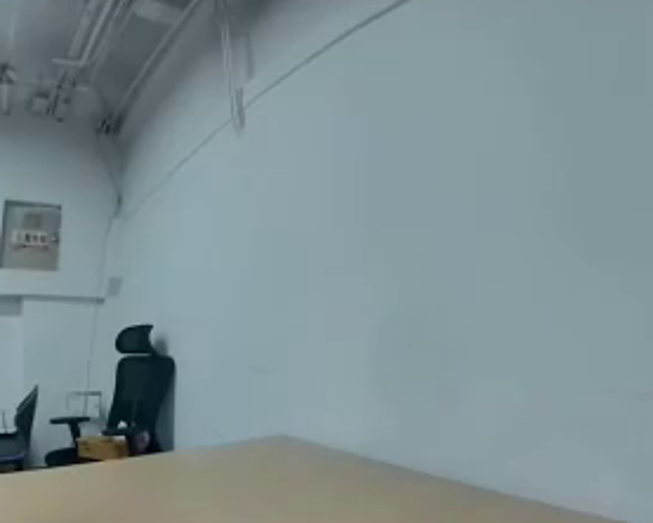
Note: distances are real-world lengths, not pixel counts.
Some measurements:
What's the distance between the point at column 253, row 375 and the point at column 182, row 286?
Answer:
Approximately 67.8cm.
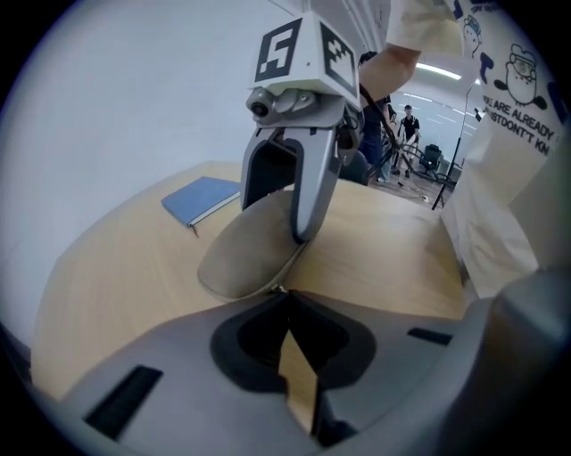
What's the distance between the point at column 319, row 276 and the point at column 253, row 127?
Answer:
Approximately 99.7cm.
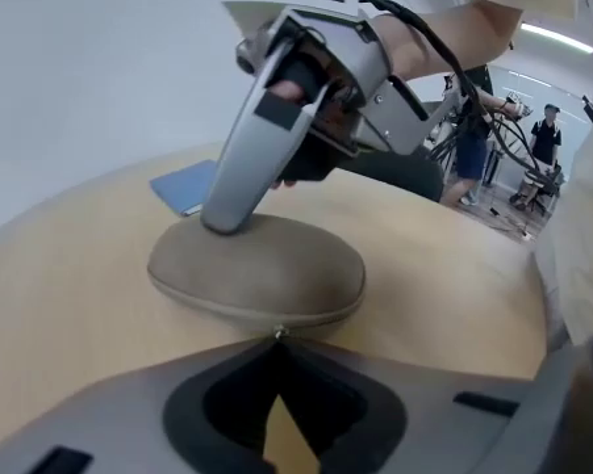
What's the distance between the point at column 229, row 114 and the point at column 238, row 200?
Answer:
Approximately 83.5cm.
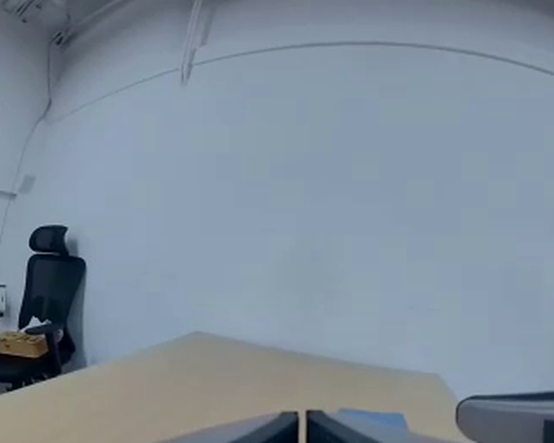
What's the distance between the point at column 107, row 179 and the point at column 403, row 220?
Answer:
Approximately 148.6cm.
